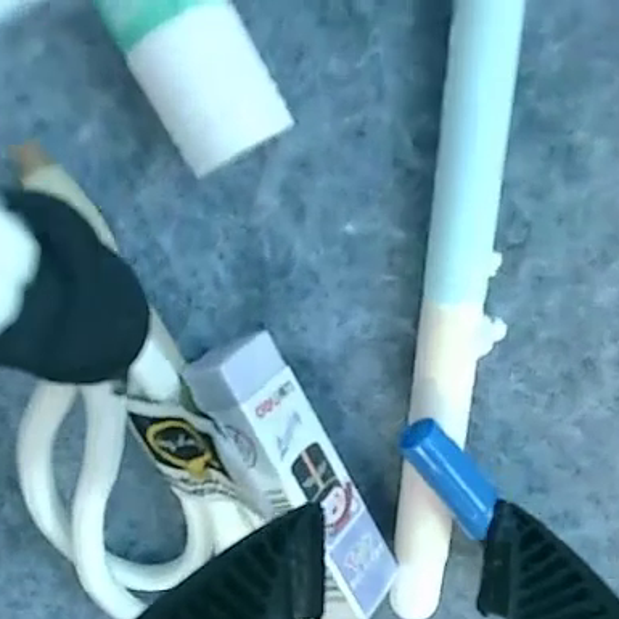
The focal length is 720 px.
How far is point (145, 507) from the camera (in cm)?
15.6
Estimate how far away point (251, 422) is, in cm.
12.9
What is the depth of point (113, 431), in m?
0.142
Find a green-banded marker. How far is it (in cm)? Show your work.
Pixel: (190, 73)
Edges: (143, 92), (248, 35)
Span in pixels = sqrt((248 - 143)^2 + (92 - 35)^2) = 119 px
Physical span: about 1.9 cm
Depth = focal length * physical span / span in pixels = 720 * 1.9 / 119 = 11.5 cm
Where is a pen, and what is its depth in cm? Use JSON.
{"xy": [465, 195], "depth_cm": 13.0}
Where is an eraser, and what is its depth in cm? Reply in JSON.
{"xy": [285, 465], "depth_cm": 13.3}
